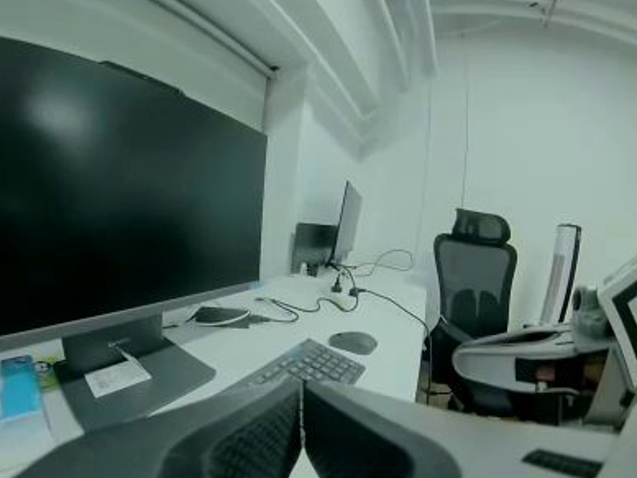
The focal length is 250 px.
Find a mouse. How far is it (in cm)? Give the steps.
Pixel: (353, 340)
Edge pixels: (331, 336), (375, 347)
Apparent span = √((375 − 331)² + (347 − 336)²) = 45 px
Actual span ≈ 10.2 cm
Depth = focal length × actual span ÷ apparent span = 250 × 10.2 ÷ 45 = 56.7 cm
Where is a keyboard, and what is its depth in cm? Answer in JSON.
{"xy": [307, 365], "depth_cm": 41.1}
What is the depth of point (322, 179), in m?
1.348
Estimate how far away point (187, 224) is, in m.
0.353
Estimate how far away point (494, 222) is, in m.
1.134
